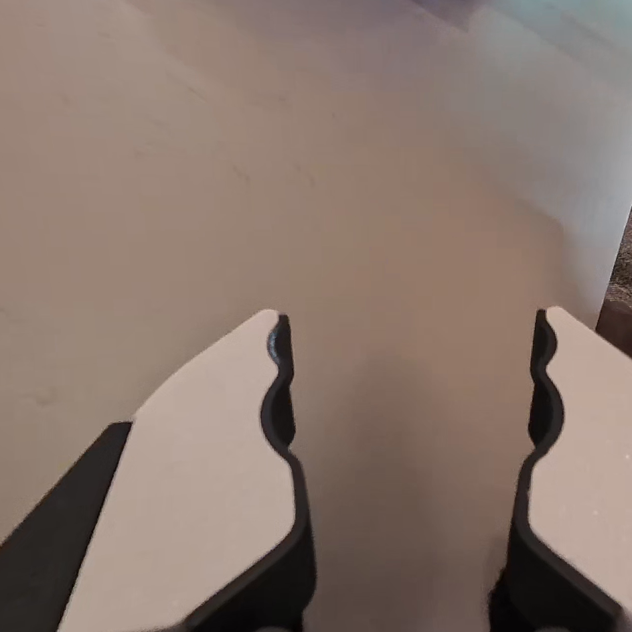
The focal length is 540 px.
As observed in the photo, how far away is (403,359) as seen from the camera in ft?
0.719

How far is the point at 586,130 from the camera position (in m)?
0.345

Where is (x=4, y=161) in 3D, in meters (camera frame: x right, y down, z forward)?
(-0.117, -0.060, 0.247)

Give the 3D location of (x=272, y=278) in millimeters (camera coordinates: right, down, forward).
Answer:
(-14, -14, 233)

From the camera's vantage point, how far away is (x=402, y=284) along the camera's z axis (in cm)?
24.2

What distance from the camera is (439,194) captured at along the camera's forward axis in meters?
0.282

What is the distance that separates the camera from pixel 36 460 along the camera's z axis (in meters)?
0.180

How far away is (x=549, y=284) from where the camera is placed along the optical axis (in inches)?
10.15

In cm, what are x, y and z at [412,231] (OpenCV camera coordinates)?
(5.1, -4.1, 26.3)

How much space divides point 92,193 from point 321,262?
0.310 feet

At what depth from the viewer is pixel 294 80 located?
1.029 ft

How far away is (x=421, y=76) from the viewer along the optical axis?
13.49 inches

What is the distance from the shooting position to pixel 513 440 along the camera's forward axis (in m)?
0.204
